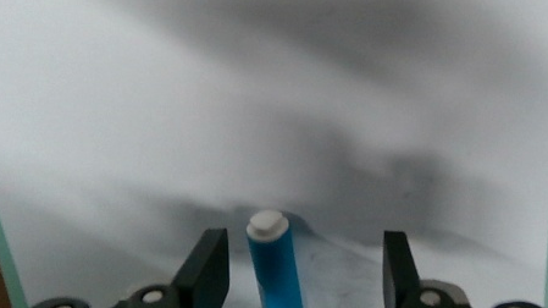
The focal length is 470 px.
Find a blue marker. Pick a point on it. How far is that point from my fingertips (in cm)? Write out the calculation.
Where the fingertips would meet: pixel (308, 257), depth ~ 16.4 cm
Blue marker: pixel (270, 238), depth ~ 16.4 cm
Ahead = object depth - fingertip depth = 16.4 - 16.4 = 0.0 cm
Right of the fingertips ~ -1.3 cm
Down from the fingertips ~ -0.6 cm
Straight-line distance = sqrt(ahead**2 + right**2 + down**2) = sqrt(0.0**2 + (-1.3)**2 + (-0.6)**2) = 1.4 cm
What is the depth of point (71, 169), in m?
0.174
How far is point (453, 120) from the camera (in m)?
0.163
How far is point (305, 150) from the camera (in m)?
0.168
